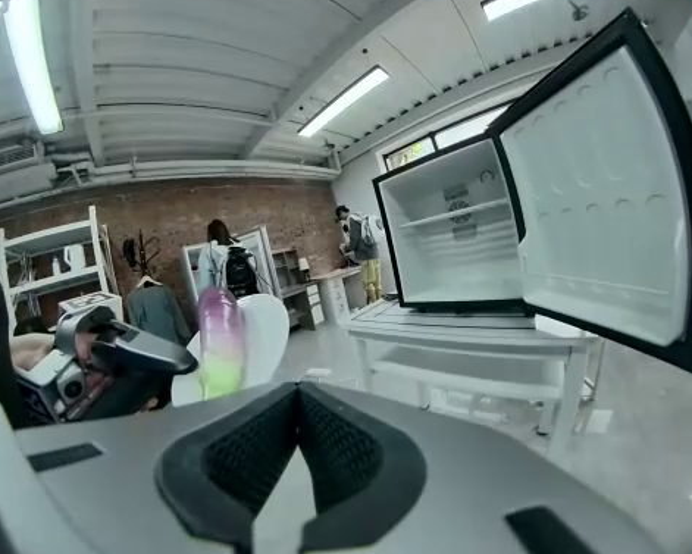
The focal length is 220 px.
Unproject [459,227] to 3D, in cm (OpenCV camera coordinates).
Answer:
(42.9, -18.5, 81.1)

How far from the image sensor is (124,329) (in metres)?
0.152

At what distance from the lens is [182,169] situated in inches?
82.84

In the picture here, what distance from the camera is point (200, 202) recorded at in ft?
8.201

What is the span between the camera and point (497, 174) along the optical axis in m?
0.664

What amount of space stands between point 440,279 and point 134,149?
11.006 feet

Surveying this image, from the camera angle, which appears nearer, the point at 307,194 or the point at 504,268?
the point at 504,268

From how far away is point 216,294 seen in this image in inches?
7.72

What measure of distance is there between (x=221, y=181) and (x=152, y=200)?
101.9cm

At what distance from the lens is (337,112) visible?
212.3 cm

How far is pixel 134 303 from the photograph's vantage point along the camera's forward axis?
4.820 feet

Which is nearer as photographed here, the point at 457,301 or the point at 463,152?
the point at 463,152

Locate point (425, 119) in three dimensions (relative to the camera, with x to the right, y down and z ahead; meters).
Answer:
(1.304, -2.390, 3.018)

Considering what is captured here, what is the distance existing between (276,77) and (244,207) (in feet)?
6.012

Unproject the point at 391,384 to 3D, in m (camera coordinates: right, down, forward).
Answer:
(0.367, 0.814, 1.624)

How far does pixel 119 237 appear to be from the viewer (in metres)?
1.725

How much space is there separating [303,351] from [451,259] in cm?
214.7

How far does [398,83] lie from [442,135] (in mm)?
1274

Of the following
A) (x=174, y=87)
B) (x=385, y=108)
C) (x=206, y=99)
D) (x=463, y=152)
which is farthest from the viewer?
(x=385, y=108)

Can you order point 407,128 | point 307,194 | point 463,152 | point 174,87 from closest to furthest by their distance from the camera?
point 463,152
point 174,87
point 407,128
point 307,194

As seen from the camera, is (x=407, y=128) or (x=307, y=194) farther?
(x=307, y=194)

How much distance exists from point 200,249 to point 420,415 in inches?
99.90

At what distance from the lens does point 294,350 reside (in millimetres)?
2603
